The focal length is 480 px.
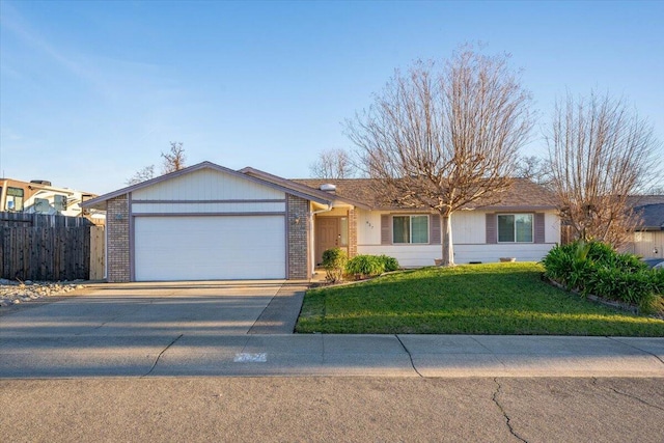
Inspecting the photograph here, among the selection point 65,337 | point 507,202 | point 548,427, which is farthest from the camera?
point 507,202

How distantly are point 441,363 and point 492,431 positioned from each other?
2.18 m

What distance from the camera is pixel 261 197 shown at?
611 inches

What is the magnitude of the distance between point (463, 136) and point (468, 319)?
20.3ft

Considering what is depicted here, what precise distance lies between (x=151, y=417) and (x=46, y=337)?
451 cm

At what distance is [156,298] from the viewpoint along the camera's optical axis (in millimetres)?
12023

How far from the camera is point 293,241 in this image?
15391 millimetres

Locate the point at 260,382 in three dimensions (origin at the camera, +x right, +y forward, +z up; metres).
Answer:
(-0.87, 5.84, -1.96)

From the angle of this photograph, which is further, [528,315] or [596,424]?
[528,315]

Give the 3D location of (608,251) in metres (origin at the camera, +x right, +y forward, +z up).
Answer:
(7.12, 12.30, -0.78)

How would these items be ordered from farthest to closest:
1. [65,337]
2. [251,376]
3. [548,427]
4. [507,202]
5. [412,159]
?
[507,202] > [412,159] > [65,337] > [251,376] > [548,427]

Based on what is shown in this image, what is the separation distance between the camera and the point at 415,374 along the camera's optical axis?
6.17 metres

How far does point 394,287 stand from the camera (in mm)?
11648

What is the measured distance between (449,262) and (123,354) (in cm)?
1021

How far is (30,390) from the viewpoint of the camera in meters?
5.52

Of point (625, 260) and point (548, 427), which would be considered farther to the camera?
point (625, 260)

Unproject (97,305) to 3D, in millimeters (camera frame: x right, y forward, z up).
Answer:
(-5470, 11117, -1956)

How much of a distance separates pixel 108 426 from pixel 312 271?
482 inches

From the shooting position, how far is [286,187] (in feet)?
53.3

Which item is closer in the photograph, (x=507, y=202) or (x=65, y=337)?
(x=65, y=337)

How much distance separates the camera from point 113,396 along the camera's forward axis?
17.4ft

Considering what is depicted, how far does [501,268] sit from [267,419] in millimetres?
10278

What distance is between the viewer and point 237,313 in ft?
32.8
